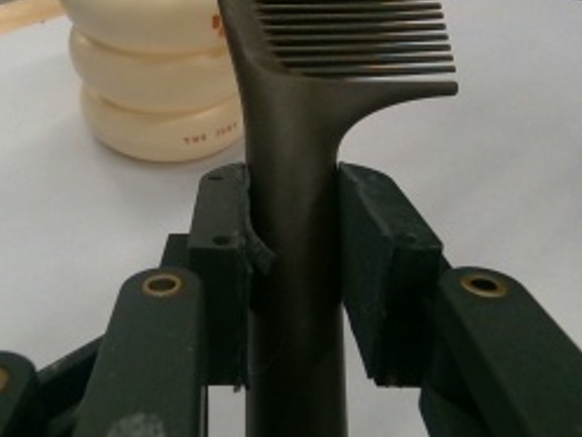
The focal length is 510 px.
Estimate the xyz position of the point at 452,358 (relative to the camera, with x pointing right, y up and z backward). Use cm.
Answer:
(2.2, -1.9, -7.2)

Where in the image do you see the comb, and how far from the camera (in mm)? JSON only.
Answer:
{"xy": [295, 190], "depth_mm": 93}

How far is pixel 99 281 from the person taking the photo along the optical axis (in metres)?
0.217

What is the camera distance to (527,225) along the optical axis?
269 millimetres

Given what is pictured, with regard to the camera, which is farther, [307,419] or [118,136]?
[118,136]

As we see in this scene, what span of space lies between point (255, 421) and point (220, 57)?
185 millimetres

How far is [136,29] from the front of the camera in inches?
8.37

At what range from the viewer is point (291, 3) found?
98 mm

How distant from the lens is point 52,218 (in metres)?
0.239

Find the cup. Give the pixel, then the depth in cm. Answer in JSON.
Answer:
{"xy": [148, 36], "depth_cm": 21.5}

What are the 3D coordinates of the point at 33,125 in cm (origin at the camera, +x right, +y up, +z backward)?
(-15.4, 5.6, -28.8)

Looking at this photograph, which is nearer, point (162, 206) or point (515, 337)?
point (515, 337)

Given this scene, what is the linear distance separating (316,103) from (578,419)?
0.062 meters

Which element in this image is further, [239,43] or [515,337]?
[239,43]

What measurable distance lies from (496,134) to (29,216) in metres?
0.273

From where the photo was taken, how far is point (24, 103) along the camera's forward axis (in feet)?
0.989

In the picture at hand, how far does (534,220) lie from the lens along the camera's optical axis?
0.272 meters

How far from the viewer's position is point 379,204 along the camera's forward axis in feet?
0.280

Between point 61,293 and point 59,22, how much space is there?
0.877ft
